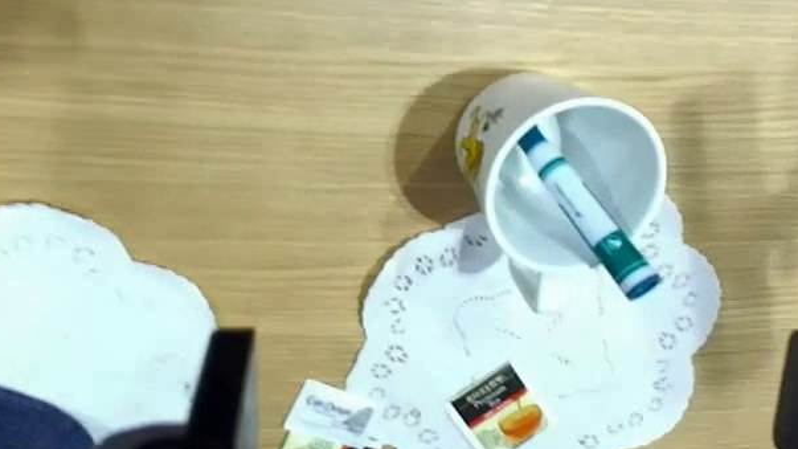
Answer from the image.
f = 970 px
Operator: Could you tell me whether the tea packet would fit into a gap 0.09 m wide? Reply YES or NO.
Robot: YES.
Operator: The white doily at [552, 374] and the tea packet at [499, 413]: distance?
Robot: 0.043 m.
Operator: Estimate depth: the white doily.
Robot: 0.636 m.
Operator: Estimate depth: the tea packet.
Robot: 0.640 m.
